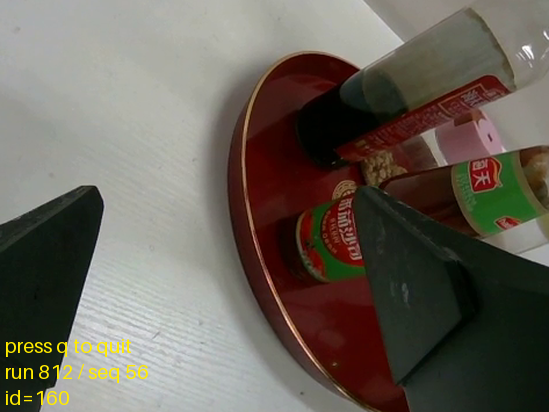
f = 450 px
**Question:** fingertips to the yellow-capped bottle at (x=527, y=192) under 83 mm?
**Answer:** no

